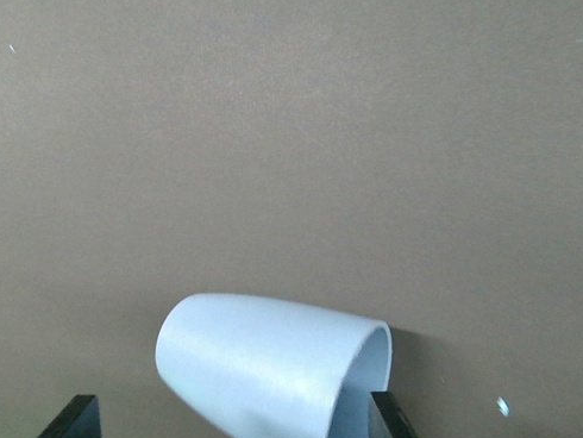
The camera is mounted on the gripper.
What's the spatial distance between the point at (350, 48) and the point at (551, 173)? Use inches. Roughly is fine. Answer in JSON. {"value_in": 4}
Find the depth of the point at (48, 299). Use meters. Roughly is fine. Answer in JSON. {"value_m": 0.34}
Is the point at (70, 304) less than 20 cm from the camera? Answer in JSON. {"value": false}
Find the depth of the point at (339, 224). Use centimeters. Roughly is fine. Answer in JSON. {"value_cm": 25}
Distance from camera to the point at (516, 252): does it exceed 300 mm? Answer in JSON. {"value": false}
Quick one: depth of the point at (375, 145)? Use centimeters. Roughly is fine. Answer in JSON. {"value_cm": 24}
